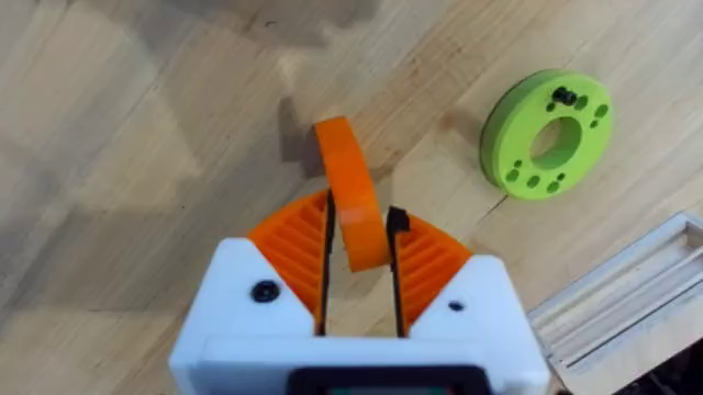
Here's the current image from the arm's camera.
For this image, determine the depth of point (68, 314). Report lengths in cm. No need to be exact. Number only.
25
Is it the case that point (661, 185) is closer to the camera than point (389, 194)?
No
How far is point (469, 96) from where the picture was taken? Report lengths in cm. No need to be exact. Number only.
25
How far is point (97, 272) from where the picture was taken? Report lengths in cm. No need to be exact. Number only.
25
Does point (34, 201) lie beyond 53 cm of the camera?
No
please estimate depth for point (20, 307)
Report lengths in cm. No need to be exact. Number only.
24
